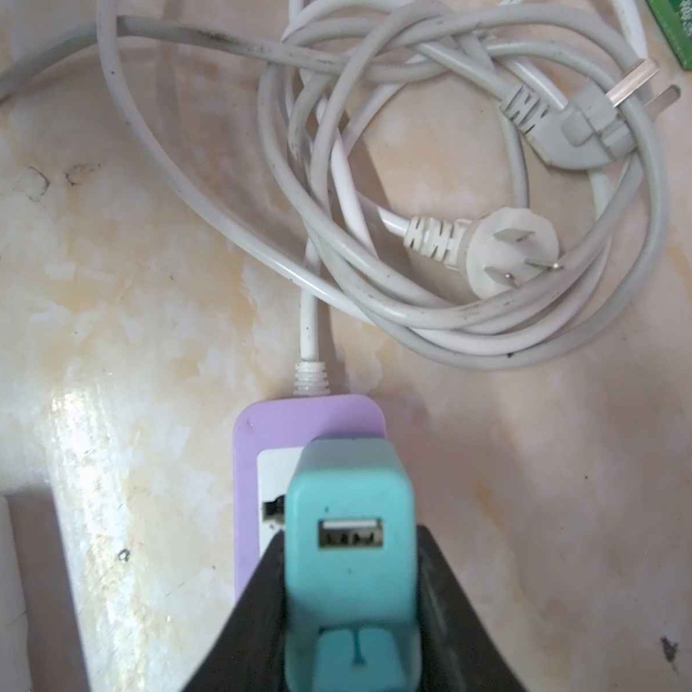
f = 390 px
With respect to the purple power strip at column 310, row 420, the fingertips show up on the right side of the frame.
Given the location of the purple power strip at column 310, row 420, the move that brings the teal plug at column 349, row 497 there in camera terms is 12 millimeters to the left, 4 millimeters up and 47 millimeters forward.
